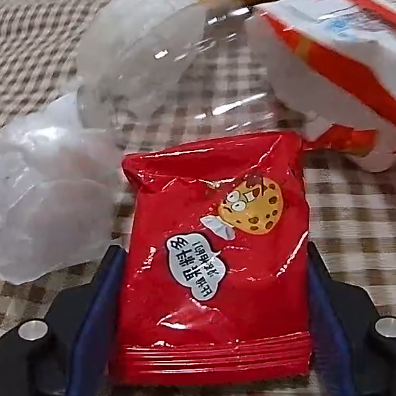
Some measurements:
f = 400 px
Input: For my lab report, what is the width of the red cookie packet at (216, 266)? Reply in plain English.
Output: Roughly 52 mm.
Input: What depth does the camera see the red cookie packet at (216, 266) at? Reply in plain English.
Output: The camera is 110 mm from the red cookie packet at (216, 266).
